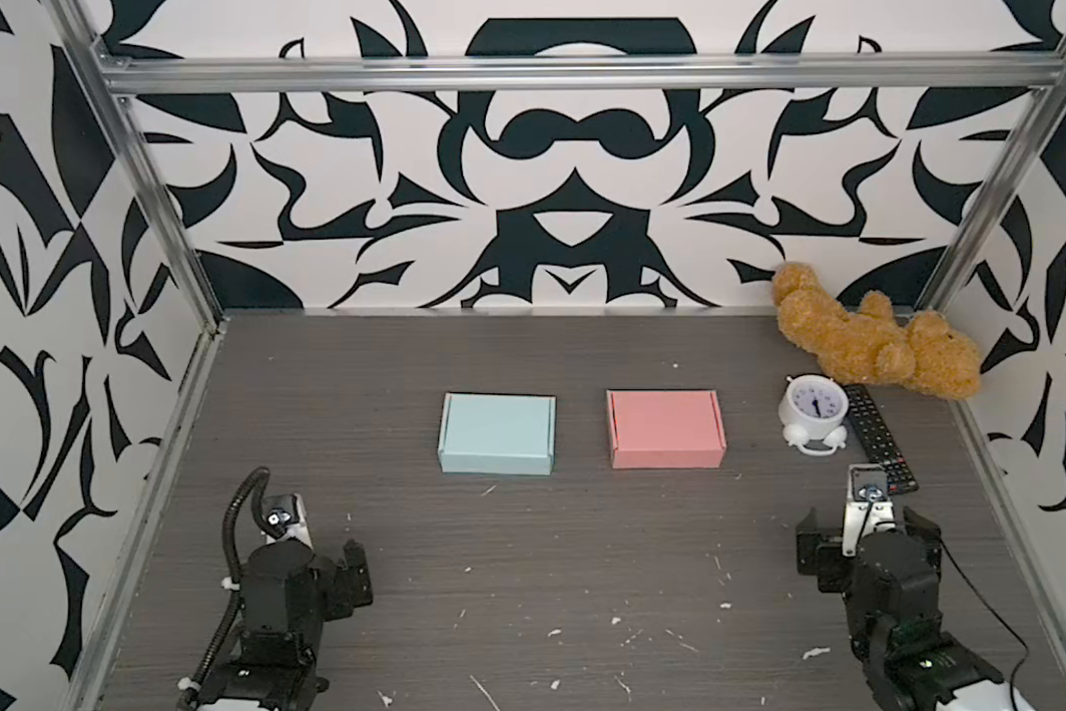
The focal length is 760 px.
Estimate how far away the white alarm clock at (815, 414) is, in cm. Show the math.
True size ≈ 12.6 cm
Edge pixels: (815, 372), (815, 456)
Size in the image = 456 - 372 = 84 px
Distance from the camera = focal length · true size / size in the image = 760 · 12.6 / 84 = 114.0 cm
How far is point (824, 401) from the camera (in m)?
1.096
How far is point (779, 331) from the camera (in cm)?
108.9
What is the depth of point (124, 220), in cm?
105.3
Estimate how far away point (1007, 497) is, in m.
1.092
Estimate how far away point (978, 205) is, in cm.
112.0
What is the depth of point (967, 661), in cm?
63.4
